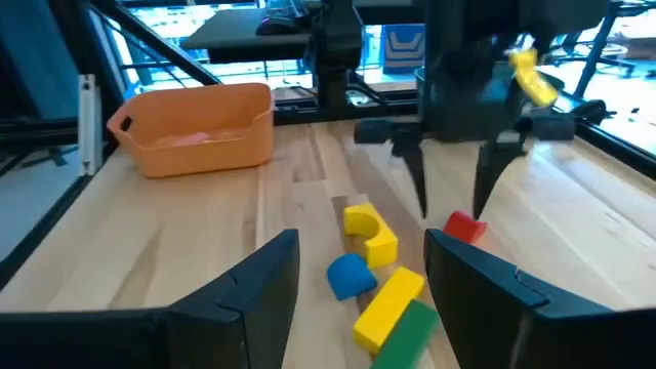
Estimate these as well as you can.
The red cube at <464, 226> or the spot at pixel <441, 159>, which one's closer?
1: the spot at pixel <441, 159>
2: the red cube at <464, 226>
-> 2
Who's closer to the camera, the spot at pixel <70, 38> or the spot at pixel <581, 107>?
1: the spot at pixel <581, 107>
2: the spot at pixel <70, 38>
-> 2
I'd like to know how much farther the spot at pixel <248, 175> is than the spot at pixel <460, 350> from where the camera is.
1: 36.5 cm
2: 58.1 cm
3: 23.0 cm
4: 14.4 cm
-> 1
